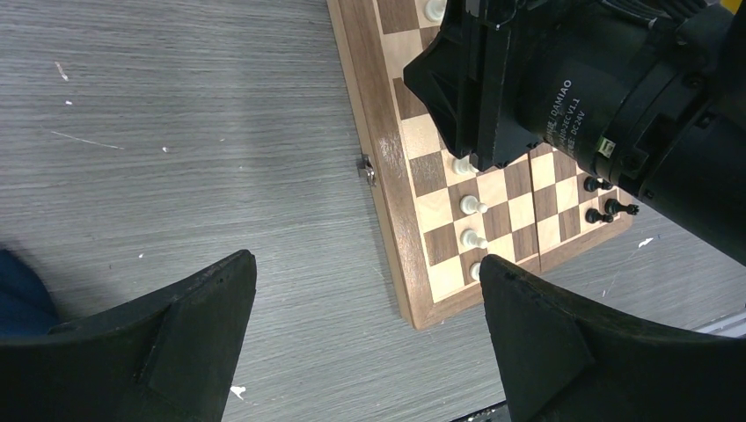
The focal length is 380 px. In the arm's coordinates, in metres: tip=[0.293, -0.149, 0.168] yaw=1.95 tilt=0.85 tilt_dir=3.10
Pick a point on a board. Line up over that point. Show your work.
Board: pixel (537, 232)
Where the gripper would land: (285, 214)
Gap right in the picture ≈ 0.233 m
Gap up in the picture ≈ -0.027 m
Picture right, in the arm's axes = (cos(yaw), sin(yaw)) = (cos(1.95), sin(1.95)) = (-0.370, 0.929)
Picture up, in the arm's axes = (-sin(yaw), cos(yaw)) = (-0.929, -0.370)
Move = gap right × picture right + gap up × picture up = 0.233 × (-0.370, 0.929) + (-0.027) × (-0.929, -0.370) = (-0.061, 0.226) m
New position = tip + move = (0.293, -0.149) + (-0.061, 0.226) = (0.232, 0.077) m
Distance to move = √((-0.061)² + 0.226²) = 0.234 m
Lined up before moving (within 0.02 m)? 0.234 ≥ 0.02, so no
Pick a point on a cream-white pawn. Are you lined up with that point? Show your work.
Cream-white pawn: pixel (472, 241)
Where the gripper would land: (285, 214)
Gap right in the picture ≈ 0.149 m
Gap up in the picture ≈ -0.027 m
Picture right, in the arm's axes = (cos(yaw), sin(yaw)) = (cos(1.95), sin(1.95)) = (-0.370, 0.929)
Picture up, in the arm's axes = (-sin(yaw), cos(yaw)) = (-0.929, -0.370)
Move = gap right × picture right + gap up × picture up = 0.149 × (-0.370, 0.929) + (-0.027) × (-0.929, -0.370) = (-0.030, 0.148) m
New position = tip + move = (0.293, -0.149) + (-0.030, 0.148) = (0.263, -0.001) m
Distance to move = √((-0.030)² + 0.148²) = 0.151 m
Lined up (within 0.02 m)? 0.151 ≥ 0.02, so no
